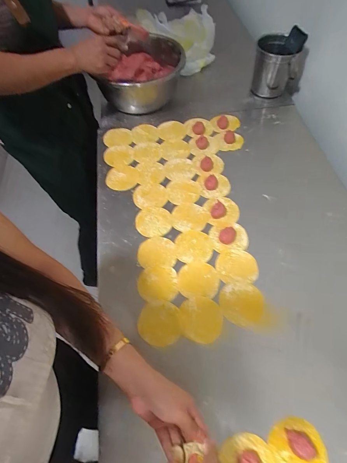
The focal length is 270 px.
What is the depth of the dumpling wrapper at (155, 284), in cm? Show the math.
Edges: (137, 284), (177, 284)
True size ~ 8.2 cm
Size in the image = 177 - 137 = 40 px
Depth = focal length * true size / size in the image = 270 * 8.2 / 40 = 55.4 cm
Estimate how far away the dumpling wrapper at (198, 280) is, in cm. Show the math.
Edges: (177, 280), (219, 280)
True size ~ 8.7 cm
Size in the image = 219 - 177 = 42 px
Depth = focal length * true size / size in the image = 270 * 8.7 / 42 = 55.9 cm
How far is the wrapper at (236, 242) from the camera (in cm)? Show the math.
Edges: (209, 236), (248, 236)
True size ~ 8.6 cm
Size in the image = 248 - 209 = 39 px
Depth = focal length * true size / size in the image = 270 * 8.6 / 39 = 59.5 cm
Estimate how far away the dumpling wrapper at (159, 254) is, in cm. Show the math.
Edges: (137, 252), (175, 252)
True size ~ 8.4 cm
Size in the image = 175 - 137 = 38 px
Depth = focal length * true size / size in the image = 270 * 8.4 / 38 = 59.7 cm
